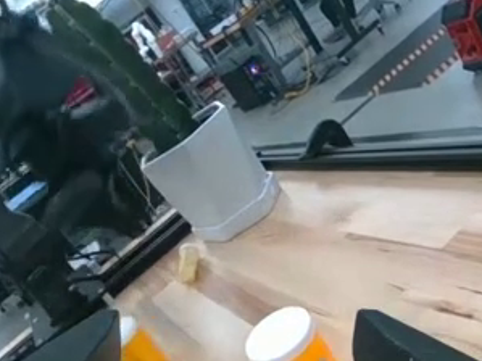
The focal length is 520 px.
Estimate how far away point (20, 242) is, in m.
0.700
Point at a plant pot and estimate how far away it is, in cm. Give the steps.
Location: (211, 178)
Opposite edges: (177, 212), (251, 147)
Size in the image = √((251 − 177)² + (212 − 147)²) = 98 px
Actual size ≈ 13.0 cm
Distance from the camera = focal length × actual size / size in the image = 520 × 13.0 / 98 = 69.0 cm
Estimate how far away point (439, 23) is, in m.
4.006
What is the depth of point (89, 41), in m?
0.629
